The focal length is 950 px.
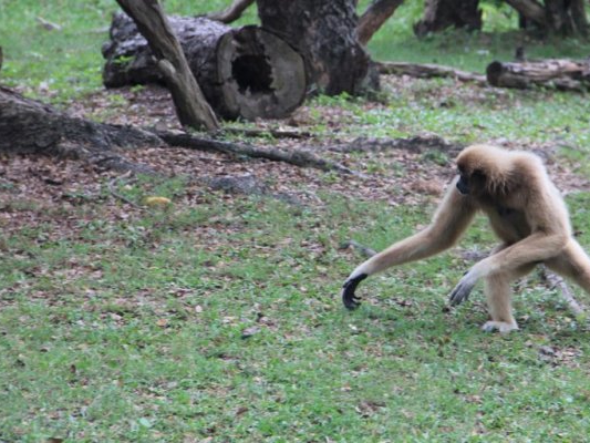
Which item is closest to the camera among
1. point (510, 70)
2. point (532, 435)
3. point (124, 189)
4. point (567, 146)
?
point (532, 435)

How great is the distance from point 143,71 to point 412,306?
9729 millimetres

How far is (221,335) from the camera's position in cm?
754

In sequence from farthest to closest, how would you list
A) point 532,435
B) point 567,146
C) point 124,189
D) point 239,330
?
point 567,146
point 124,189
point 239,330
point 532,435

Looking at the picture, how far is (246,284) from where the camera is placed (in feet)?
28.7

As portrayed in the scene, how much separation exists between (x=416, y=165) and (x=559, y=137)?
3.43 metres

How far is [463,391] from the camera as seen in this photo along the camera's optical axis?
22.3 ft

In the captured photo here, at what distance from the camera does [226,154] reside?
12.4 meters

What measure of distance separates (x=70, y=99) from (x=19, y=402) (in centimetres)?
1078

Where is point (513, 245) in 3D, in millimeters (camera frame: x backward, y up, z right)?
(-7868, -200, 1834)

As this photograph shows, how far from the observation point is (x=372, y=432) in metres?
6.15

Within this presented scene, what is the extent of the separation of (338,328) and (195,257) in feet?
6.71

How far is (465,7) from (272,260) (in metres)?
18.0

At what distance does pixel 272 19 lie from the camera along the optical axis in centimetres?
1658

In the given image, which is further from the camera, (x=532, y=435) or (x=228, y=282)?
(x=228, y=282)

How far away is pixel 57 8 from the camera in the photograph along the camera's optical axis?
91.7ft

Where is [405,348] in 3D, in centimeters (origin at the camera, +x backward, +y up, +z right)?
(-751, -101, 88)

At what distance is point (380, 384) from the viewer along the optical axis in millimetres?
6808

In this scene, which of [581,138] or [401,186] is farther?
[581,138]

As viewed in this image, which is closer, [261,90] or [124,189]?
[124,189]

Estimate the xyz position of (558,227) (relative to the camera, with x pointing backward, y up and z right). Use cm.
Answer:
(-775, -5, 219)

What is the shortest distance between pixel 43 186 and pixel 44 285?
108 inches

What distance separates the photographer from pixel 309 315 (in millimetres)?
8100
